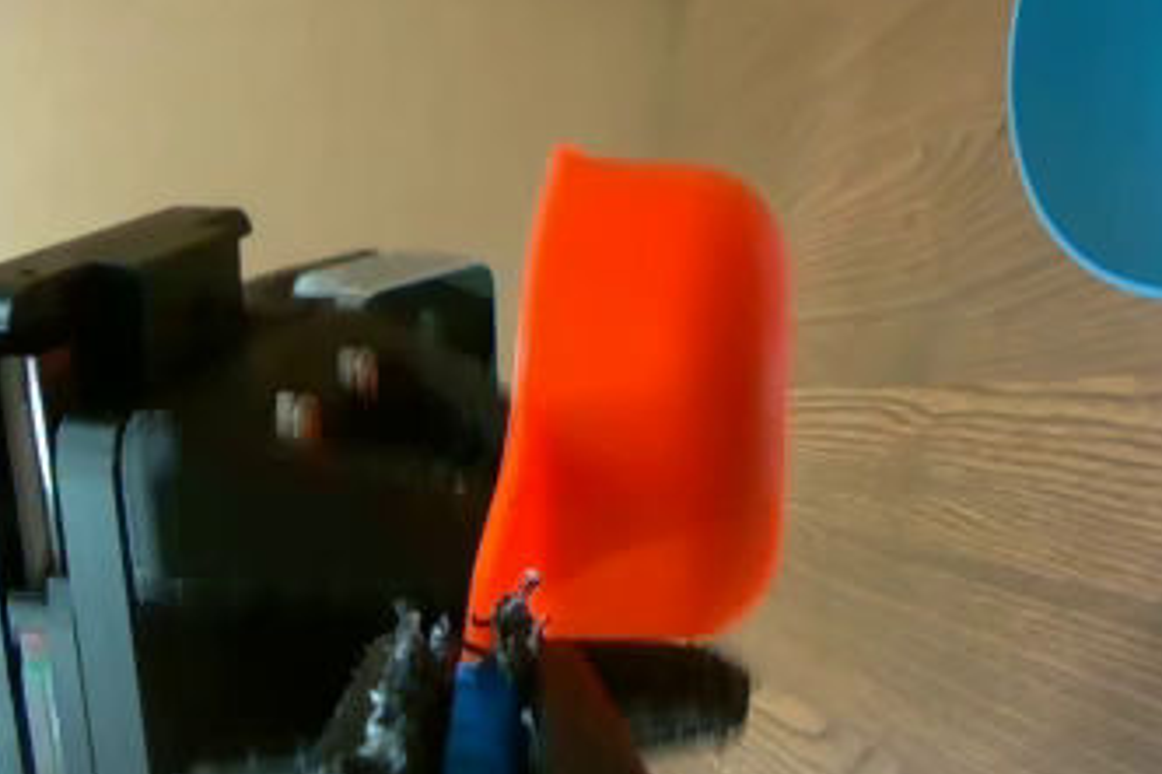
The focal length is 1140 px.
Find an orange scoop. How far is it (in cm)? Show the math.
Location: (638, 495)
Endpoints: (612, 635), (693, 169)
Apparent size = √((693 - 612)² + (635 - 169)²) = 473 px
Physical size ≈ 5.2 cm
Distance from the camera = focal length · physical size / apparent size = 1140 · 5.2 / 473 = 12.5 cm
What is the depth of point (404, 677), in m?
0.079
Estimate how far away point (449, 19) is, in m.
0.967
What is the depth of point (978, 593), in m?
0.450
